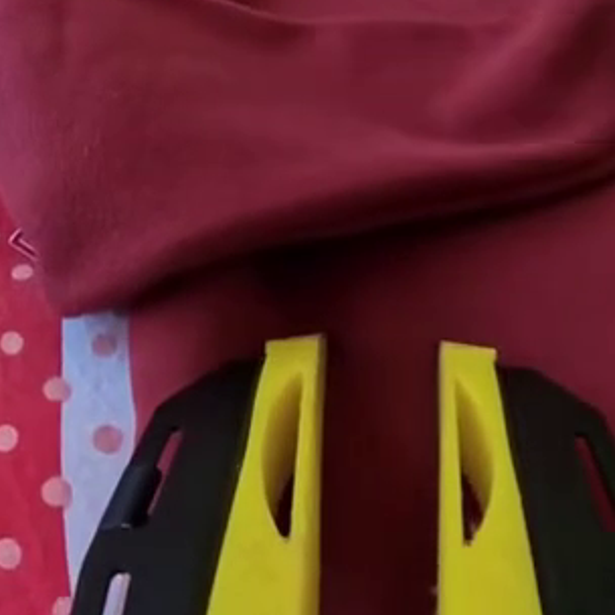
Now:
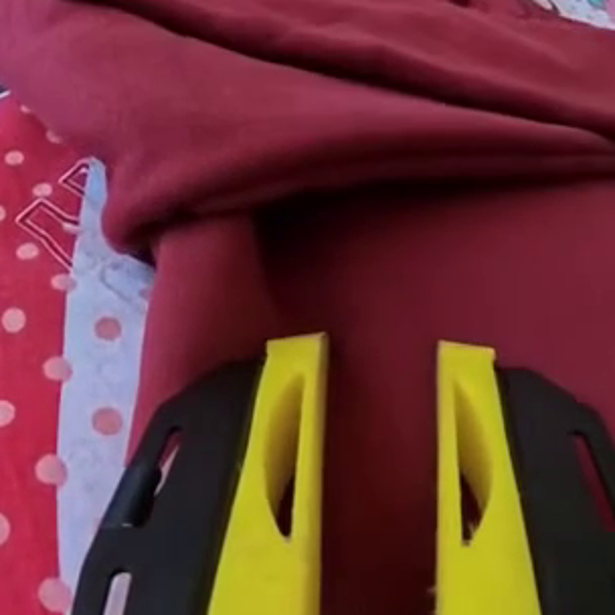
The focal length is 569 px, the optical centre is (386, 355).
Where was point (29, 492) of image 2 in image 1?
[37, 515]
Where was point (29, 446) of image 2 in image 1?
[34, 469]
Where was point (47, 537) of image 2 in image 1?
[57, 557]
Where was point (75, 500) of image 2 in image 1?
[81, 519]
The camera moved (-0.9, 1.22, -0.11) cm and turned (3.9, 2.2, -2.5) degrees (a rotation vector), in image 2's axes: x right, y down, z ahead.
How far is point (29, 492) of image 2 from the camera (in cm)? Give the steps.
In image 1: (37, 515)
Lens distortion: too large to triangulate
Estimated depth ≈ 12.6 cm
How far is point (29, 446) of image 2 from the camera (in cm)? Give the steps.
In image 1: (34, 469)
Lens distortion: too large to triangulate
Estimated depth ≈ 13.2 cm
